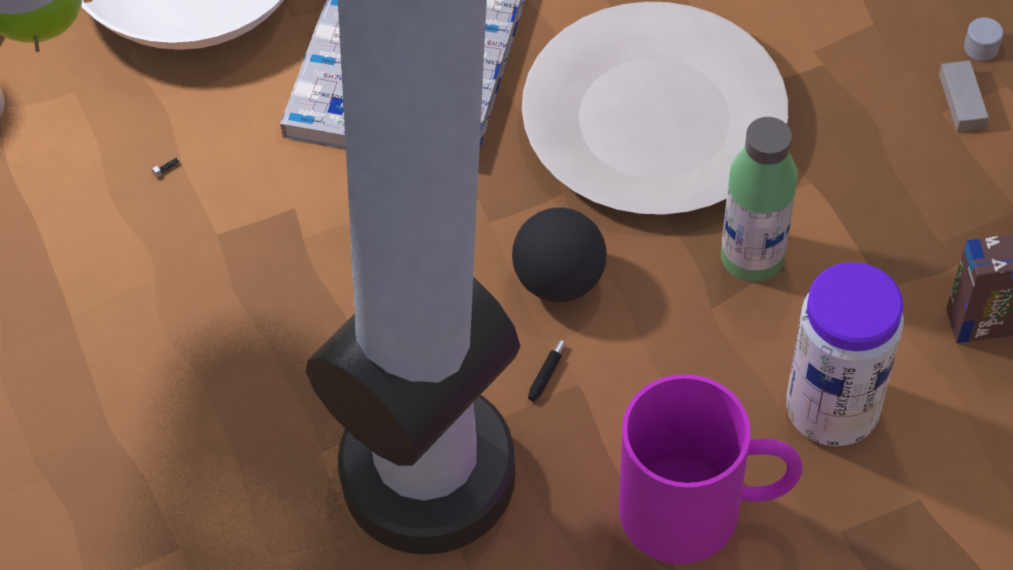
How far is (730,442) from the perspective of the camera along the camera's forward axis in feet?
4.393

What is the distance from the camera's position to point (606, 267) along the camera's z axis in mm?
1484

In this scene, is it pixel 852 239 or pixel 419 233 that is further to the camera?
pixel 852 239

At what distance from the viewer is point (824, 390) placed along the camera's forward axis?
1339 mm

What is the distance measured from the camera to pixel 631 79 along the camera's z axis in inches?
61.80

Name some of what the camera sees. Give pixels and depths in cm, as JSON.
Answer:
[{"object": "plug", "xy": [546, 371], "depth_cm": 142.9}, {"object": "bolt", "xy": [165, 167], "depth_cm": 153.5}]

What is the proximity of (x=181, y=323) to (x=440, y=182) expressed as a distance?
1.612 ft

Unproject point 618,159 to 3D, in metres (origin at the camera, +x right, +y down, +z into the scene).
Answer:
(0.083, -0.093, 1.530)

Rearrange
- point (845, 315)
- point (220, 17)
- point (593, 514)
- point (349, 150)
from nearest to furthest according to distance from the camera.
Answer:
point (349, 150)
point (845, 315)
point (593, 514)
point (220, 17)

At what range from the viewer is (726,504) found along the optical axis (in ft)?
4.285

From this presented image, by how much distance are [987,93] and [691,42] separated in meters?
0.227

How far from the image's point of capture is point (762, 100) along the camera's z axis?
1.543 meters

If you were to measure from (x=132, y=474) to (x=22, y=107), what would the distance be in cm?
33.6

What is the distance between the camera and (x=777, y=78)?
1.546 metres

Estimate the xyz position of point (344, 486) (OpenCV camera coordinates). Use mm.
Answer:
(-107, 133, 1360)

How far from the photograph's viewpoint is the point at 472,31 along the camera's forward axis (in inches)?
36.72

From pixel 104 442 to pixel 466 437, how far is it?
273 millimetres

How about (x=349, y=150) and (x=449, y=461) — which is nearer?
(x=349, y=150)
